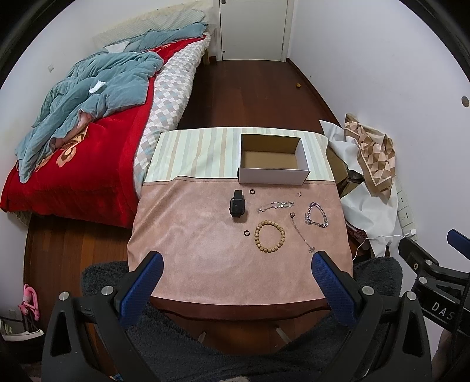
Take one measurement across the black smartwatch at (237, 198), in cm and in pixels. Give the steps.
Physical span ≈ 6.9 cm
Edges: (236, 217), (238, 189)
Span in pixels = √((238 - 236)² + (217 - 189)²) = 28 px
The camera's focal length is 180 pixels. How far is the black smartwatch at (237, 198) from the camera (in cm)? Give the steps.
Depth = focal length × physical span / span in pixels = 180 × 6.9 / 28 = 44.4 cm
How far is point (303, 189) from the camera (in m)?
0.478
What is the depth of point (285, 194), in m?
0.471
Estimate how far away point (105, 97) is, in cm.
55.0
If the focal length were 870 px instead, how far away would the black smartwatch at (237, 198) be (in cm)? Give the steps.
Depth = focal length × physical span / span in pixels = 870 × 6.9 / 28 = 214.4 cm
